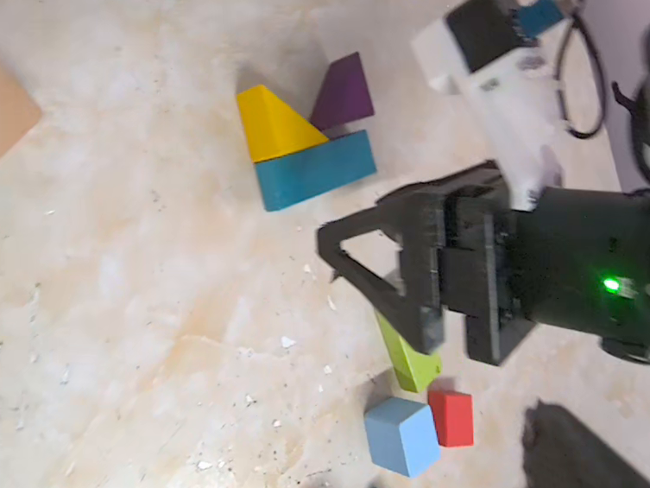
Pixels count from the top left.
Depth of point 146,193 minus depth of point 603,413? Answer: Around -11.8 inches.
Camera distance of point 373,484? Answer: Around 16.1 inches.
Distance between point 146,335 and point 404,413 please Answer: Around 6.9 inches.
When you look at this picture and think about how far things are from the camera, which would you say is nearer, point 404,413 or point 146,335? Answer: Point 146,335.
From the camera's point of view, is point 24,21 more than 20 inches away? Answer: No.
